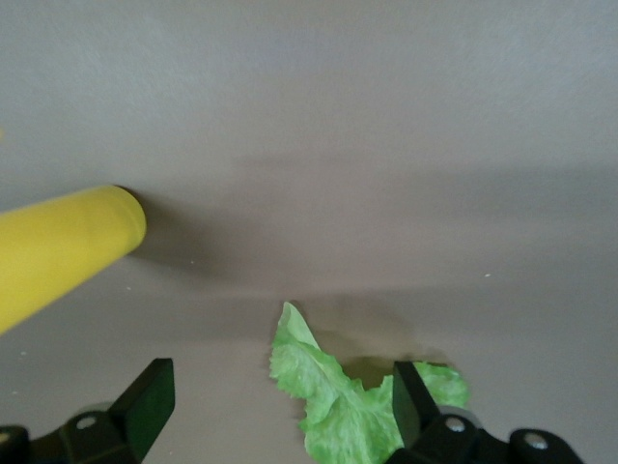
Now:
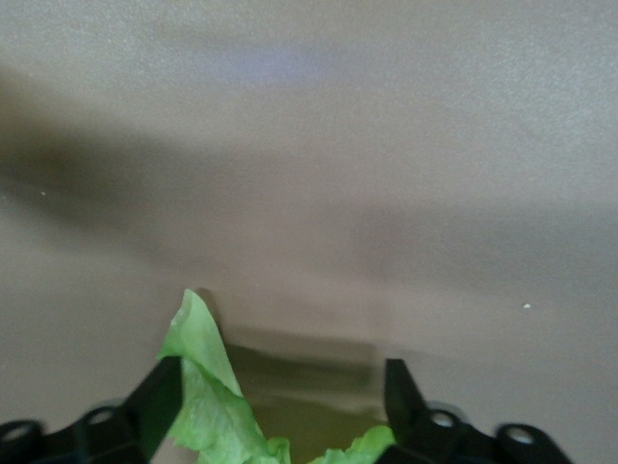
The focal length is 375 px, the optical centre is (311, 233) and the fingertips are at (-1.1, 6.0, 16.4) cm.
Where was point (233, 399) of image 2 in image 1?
[324, 360]
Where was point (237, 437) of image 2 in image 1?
[328, 385]
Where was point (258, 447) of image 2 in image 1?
[344, 384]
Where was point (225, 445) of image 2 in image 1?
[322, 391]
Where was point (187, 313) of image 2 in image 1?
[288, 318]
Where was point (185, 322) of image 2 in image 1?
[288, 323]
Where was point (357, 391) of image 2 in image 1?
[397, 328]
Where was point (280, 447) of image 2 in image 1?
[357, 382]
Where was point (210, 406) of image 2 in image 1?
[309, 369]
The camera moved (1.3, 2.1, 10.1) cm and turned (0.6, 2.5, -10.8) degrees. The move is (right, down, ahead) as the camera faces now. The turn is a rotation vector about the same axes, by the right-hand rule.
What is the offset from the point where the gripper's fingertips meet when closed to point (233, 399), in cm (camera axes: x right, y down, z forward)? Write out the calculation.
Same point in image 1: (324, 360)
Lens distortion: small
Without the rotation = (324, 360) rotated by (-0.6, -2.5, 10.8) degrees = (283, 363)
Shift in x = 283 − 233 = 50 px
Pixels from centre = 283 − 311 = -28 px
Depth = (focal length × move right − pixels from centre × move ahead) / shift = (375 × 1.3 − (-28) × 10.1) / 50 = (487.5 − (-282.8)) / 50 = 770.3 / 50 = 15.4 cm
Right of the camera = (x − centre x) × depth / focal length = (233 − 311) × 15.4 / 375 = -3.2 cm
Down from the camera = (y − centre y) × depth / focal length = (399 − 233) × 15.4 / 375 = 6.8 cm
Offset = (right, down, depth) − fingertips = (-3.2, 6.8, 15.4) − (-1.1, 6.0, 16.4) = (-2.1, 0.8, -1.0) cm
If I closed now, would that point be between the fingertips? maybe
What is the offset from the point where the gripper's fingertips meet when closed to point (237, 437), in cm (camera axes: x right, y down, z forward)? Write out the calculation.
Same point in image 1: (328, 385)
Lens distortion: small
Without the rotation = (328, 385) rotated by (-0.6, -2.5, 10.8) degrees = (282, 389)
Shift in y = 389 − 437 = -48 px
Pixels from centre = 389 − 233 = 156 px
Depth = (focal length × move down − pixels from centre × move ahead) / shift = (375 × 2.1 − 156 × 10.1) / (-48) = (787.5 − 1575.6) / (-48) = -788.1 / (-48) = 16.4 cm
Right of the camera = (x − centre x) × depth / focal length = (237 − 311) × 16.4 / 375 = -3.2 cm
Down from the camera = (y − centre y) × depth / focal length = (437 − 233) × 16.4 / 375 = 8.9 cm
Offset = (right, down, depth) − fingertips = (-3.2, 8.9, 16.4) − (-1.1, 6.0, 16.4) = (-2.1, 2.9, 0.0) cm
If I closed now, would that point be between the fingertips? no
